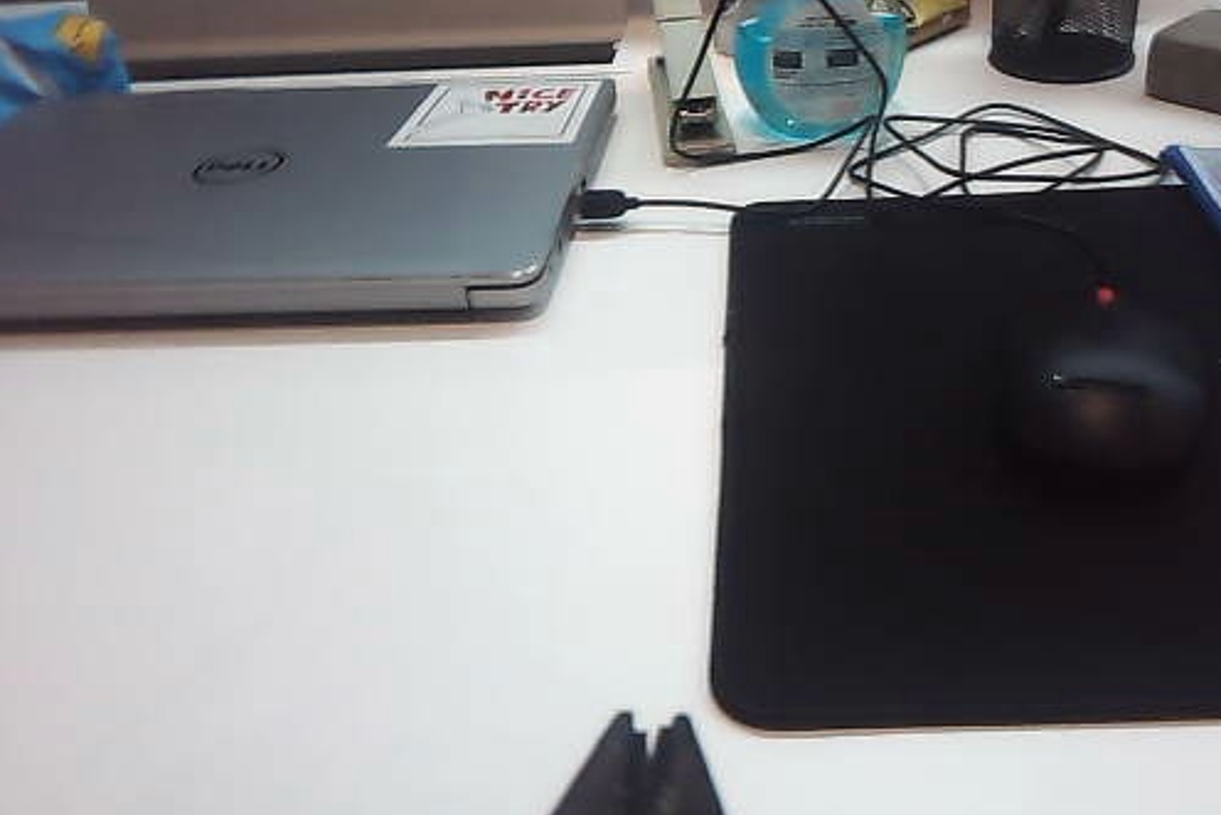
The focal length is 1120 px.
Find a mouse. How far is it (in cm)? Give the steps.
Location: (1104, 397)
Edge pixels: (1008, 381), (1204, 381)
Apparent span = 1204 − 1008 = 196 px
Physical span ≈ 5.7 cm
Distance from the camera = focal length × physical span ÷ apparent span = 1120 × 5.7 ÷ 196 = 32.6 cm
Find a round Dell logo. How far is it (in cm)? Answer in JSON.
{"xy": [249, 163], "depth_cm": 53.0}
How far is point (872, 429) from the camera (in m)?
0.362
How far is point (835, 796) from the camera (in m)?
0.252
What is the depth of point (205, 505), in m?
0.350
